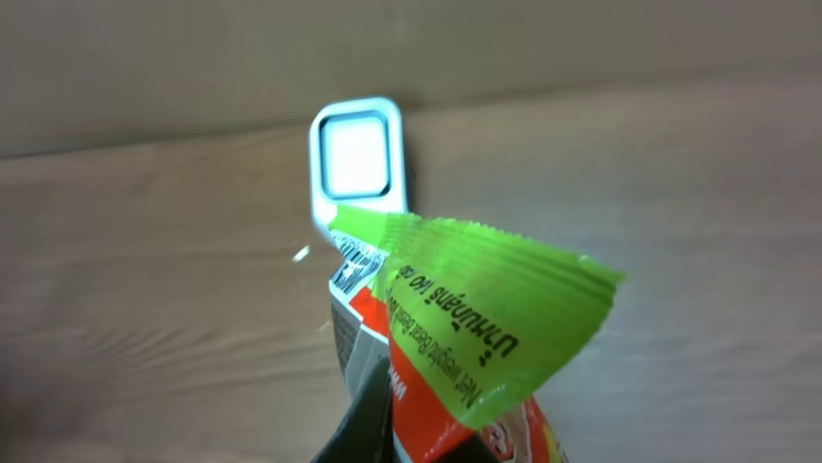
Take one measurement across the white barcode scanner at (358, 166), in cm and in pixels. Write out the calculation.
Real size ≈ 9.1 cm
Endpoints: (311, 170), (404, 163)
Size in pixels = √((404 − 311)² + (170 − 163)²) = 93 px
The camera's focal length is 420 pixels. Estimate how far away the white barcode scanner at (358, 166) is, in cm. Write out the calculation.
Depth = focal length × real size ÷ size in pixels = 420 × 9.1 ÷ 93 = 41.1 cm
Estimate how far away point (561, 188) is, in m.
0.407
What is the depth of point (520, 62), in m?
0.412
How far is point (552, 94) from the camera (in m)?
0.442
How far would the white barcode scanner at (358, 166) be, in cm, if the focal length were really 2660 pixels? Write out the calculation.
Depth = focal length × real size ÷ size in pixels = 2660 × 9.1 ÷ 93 = 260.3 cm
